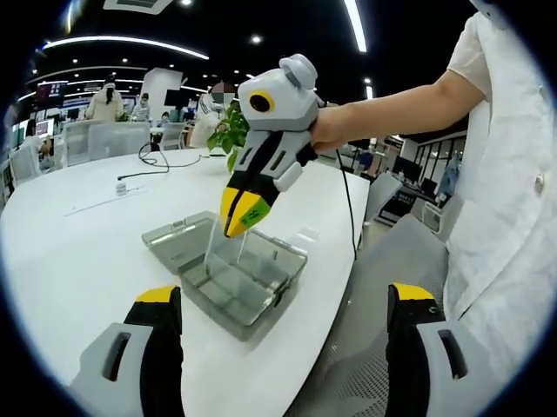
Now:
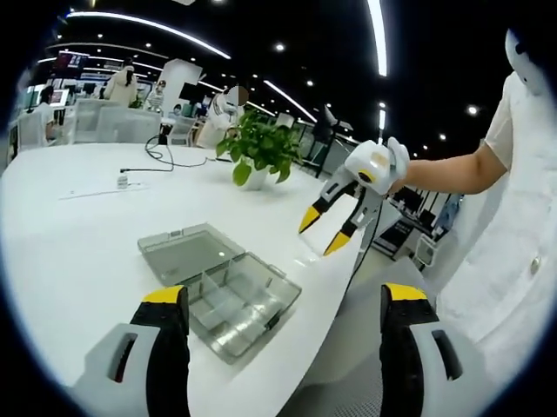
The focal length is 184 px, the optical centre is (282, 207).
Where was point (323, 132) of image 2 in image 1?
hidden
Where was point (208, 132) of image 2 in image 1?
[199, 132]
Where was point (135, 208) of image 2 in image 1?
[137, 209]
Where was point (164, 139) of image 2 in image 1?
[157, 147]
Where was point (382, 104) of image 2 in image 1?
[367, 80]
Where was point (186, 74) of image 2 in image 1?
[167, 81]
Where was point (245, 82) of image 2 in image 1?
[228, 78]
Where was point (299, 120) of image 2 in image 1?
hidden
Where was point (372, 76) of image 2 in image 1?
[352, 53]
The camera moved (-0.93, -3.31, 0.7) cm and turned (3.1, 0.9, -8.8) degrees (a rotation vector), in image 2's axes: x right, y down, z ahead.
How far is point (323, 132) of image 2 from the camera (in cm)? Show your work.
Match in image 1: hidden, so can't triangulate
Depth ≈ 204.7 cm
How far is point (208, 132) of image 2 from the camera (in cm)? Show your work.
Match in image 1: (199, 132)
Lens distortion: too large to triangulate
Depth ≈ 160.9 cm
